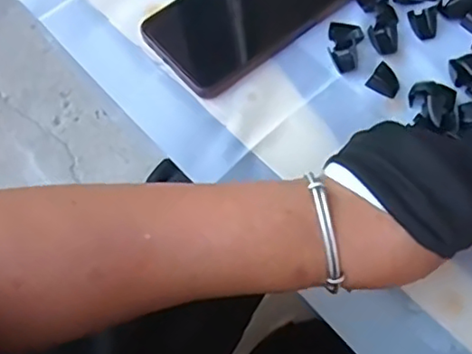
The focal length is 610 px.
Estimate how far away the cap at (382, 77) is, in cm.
41.9
